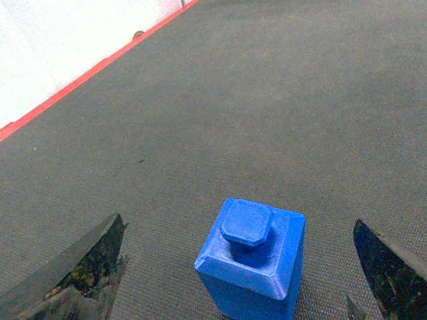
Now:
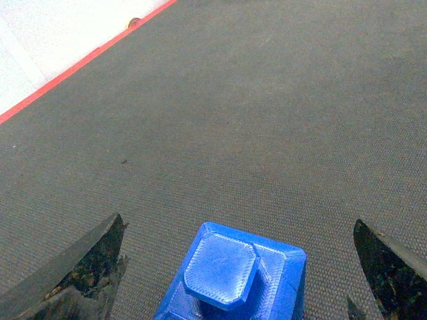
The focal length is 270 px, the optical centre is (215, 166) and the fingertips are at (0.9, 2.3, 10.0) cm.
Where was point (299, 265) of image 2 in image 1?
[300, 225]
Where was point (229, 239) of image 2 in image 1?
[251, 203]
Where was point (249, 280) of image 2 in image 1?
[267, 227]
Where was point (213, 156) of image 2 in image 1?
[221, 155]
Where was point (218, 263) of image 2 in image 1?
[245, 217]
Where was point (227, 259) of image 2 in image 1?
[251, 215]
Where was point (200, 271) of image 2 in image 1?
[233, 222]
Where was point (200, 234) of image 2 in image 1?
[228, 202]
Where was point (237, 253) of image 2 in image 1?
[257, 211]
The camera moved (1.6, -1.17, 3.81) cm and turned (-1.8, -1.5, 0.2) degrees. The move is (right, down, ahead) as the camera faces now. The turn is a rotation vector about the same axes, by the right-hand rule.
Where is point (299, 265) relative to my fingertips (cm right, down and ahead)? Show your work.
In image 1: (300, 225)
Lens distortion: small
With the camera's turn undone = (300, 225) rotated by (1.8, 1.5, -0.2) degrees = (307, 216)
Shift in y = 216 - 265 = -49 px
Pixels from centre = 216 - 166 = 50 px
Depth = (focal length * move down - pixels from centre * move ahead) / shift = (270 * (-1.17) - 50 * 3.81) / (-49) = (-315.9 - 190.5) / (-49) = -506.4 / (-49) = 10.3 cm
Right of the camera = (x - centre x) * depth / focal length = (299 - 215) * 10.3 / 270 = 3.2 cm
Down from the camera = (y - centre y) * depth / focal length = (265 - 166) * 10.3 / 270 = 3.8 cm
From the fingertips = (right, down, depth) - fingertips = (3.2, 3.8, 10.3) - (0.9, 2.3, 10.0) = (2.3, 1.5, 0.3) cm
Between the fingers? maybe
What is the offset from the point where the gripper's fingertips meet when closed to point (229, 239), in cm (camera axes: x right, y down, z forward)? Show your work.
In image 1: (251, 203)
Lens distortion: small
With the camera's turn undone = (251, 203) rotated by (1.8, 1.5, -0.2) degrees = (258, 194)
Shift in y = 194 - 239 = -45 px
Pixels from centre = 194 - 166 = 28 px
Depth = (focal length * move down - pixels from centre * move ahead) / shift = (270 * (-1.17) - 28 * 3.81) / (-45) = (-315.9 - 106.68) / (-45) = -422.58 / (-45) = 9.4 cm
Right of the camera = (x - centre x) * depth / focal length = (229 - 215) * 9.4 / 270 = 0.5 cm
Down from the camera = (y - centre y) * depth / focal length = (239 - 166) * 9.4 / 270 = 2.5 cm
From the fingertips = (right, down, depth) - fingertips = (0.5, 2.5, 9.4) - (0.9, 2.3, 10.0) = (-0.4, 0.2, -0.6) cm
Between the fingers? yes
